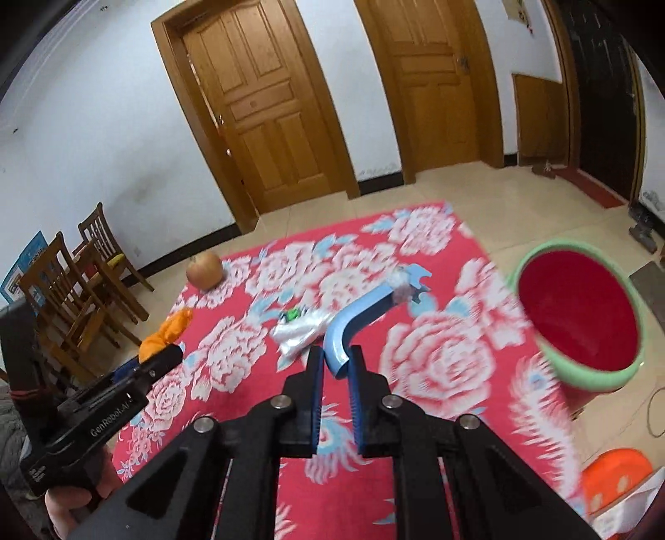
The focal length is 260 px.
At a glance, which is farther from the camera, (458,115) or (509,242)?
(458,115)

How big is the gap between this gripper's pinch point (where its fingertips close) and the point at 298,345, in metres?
0.144

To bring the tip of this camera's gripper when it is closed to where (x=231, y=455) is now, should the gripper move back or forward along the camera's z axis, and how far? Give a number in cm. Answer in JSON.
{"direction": "back", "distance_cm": 7.0}

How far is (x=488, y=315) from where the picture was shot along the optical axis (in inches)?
9.35

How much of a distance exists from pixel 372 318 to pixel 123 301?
6.762ft

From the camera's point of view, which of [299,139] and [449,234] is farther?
[299,139]

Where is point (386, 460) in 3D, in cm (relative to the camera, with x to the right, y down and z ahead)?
(4.3, 14.0, 17.0)

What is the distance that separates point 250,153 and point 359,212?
102.6cm

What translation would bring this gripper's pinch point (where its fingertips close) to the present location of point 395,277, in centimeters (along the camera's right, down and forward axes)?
(3.3, -4.2, 0.8)

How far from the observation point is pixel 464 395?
0.190 meters

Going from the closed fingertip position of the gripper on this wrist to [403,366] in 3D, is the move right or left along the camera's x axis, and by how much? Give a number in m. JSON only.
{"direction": "right", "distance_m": 0.066}

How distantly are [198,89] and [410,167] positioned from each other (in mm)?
1758

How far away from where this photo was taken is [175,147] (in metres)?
1.392

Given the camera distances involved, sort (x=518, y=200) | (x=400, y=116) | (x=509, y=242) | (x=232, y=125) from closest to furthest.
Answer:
1. (x=509, y=242)
2. (x=518, y=200)
3. (x=400, y=116)
4. (x=232, y=125)

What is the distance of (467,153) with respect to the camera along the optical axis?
182.8 cm

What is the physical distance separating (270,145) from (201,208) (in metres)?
0.745

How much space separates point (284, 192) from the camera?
2003 millimetres

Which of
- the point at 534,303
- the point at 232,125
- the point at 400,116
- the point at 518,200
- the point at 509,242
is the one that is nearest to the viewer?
the point at 534,303

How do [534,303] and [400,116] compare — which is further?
[400,116]

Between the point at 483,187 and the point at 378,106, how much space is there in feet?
3.090

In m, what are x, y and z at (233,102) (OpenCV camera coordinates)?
(-0.763, -1.427, 1.458)

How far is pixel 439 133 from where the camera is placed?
1715 millimetres

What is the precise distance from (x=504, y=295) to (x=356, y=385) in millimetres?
249

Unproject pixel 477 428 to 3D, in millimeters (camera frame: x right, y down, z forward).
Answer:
(42, 41, 58)

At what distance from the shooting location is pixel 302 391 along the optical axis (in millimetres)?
83

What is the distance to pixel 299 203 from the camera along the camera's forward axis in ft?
6.817

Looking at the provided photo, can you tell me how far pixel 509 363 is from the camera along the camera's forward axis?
193 mm
